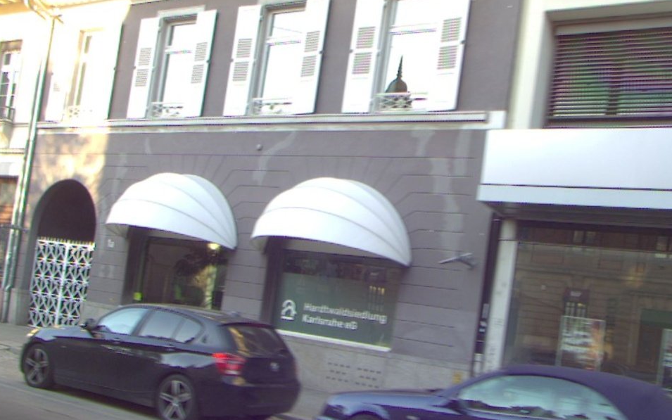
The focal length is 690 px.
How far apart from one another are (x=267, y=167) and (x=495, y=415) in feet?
29.2

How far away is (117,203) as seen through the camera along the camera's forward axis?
16.3 meters

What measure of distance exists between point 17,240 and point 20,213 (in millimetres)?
668

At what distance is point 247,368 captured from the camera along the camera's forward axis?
8.09m

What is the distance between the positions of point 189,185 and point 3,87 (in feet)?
29.0

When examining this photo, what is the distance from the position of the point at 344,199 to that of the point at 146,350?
4.70 metres

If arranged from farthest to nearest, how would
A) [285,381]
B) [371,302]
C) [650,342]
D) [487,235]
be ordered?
[650,342] → [371,302] → [487,235] → [285,381]

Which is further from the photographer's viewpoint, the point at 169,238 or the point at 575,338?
the point at 169,238

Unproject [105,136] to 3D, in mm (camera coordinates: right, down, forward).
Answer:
(-5461, -1624, 17013)

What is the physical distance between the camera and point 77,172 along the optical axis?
17293 millimetres

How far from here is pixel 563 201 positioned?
9.95m

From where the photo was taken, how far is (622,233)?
10478mm

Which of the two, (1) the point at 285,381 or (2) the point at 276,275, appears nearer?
(1) the point at 285,381

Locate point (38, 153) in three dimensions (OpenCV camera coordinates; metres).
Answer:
(-7.58, -1.33, 18.22)

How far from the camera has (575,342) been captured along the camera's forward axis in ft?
35.5

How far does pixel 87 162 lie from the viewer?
1714cm

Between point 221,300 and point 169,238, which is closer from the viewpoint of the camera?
point 169,238

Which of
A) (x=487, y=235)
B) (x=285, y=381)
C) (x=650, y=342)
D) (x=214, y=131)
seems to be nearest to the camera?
(x=285, y=381)

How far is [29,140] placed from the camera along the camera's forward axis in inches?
721

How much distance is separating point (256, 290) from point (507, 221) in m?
5.16

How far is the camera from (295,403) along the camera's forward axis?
28.8 feet

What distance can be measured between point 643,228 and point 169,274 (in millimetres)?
10550

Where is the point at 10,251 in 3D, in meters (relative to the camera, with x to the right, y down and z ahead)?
(-8.31, 1.06, 17.98)
